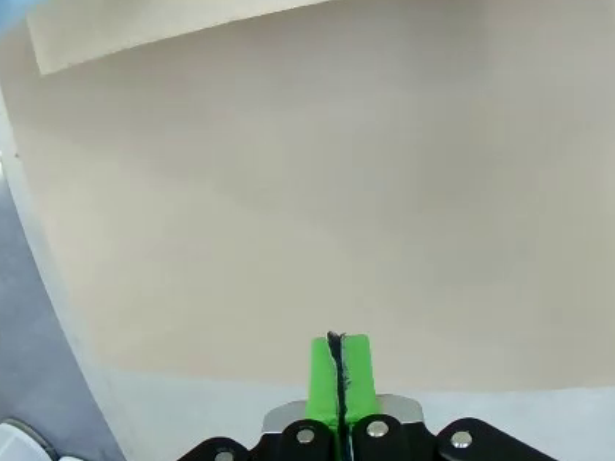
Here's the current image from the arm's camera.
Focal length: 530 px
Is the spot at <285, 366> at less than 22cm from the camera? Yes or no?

no

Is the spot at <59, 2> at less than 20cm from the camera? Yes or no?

no

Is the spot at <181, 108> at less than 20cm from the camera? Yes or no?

no

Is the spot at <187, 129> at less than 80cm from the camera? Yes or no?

yes

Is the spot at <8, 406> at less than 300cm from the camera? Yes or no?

yes

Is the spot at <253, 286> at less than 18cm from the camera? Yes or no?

no

